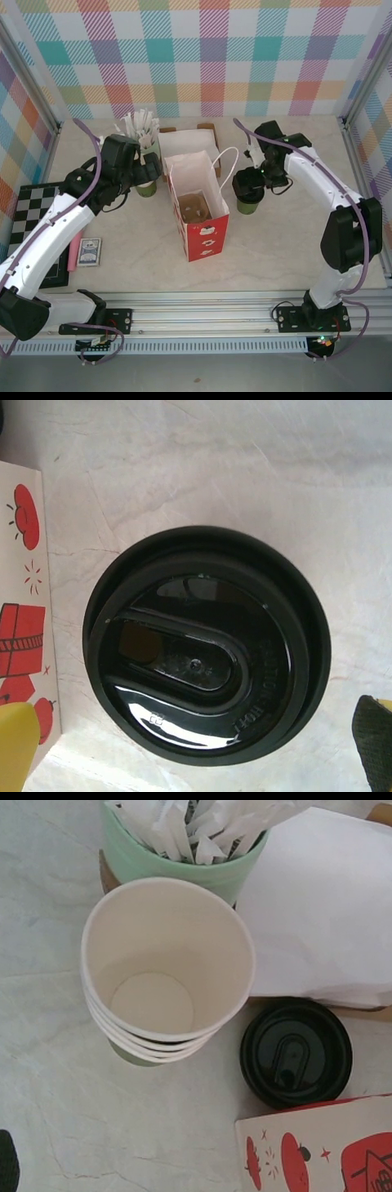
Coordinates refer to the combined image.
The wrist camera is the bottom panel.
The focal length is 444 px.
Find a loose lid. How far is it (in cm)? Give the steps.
Pixel: (295, 1051)
Endpoints: (240, 1061), (349, 1041)
Size in pixels = sqrt((349 - 240)^2 + (1061 - 1041)^2) = 111 px
Actual size ≈ 9.1 cm
Distance from the camera = focal length * actual size / size in pixels = 444 * 9.1 / 111 = 36.4 cm
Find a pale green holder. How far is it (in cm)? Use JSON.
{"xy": [130, 846], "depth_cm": 24.2}
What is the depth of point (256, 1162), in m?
0.319
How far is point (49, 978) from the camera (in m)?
0.358
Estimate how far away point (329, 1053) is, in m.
0.375
